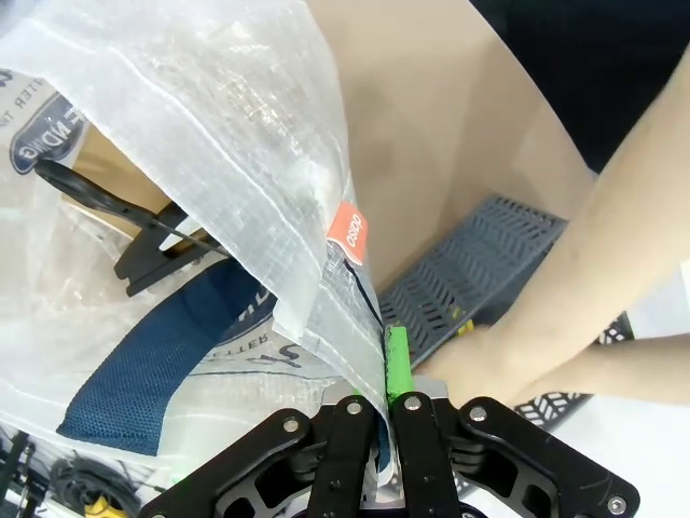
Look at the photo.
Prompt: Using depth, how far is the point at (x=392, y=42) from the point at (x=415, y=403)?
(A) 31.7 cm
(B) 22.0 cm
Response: A

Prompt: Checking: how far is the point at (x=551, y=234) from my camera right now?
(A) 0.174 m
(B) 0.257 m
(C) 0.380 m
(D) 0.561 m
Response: B

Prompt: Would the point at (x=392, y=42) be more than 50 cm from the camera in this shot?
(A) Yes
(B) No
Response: B

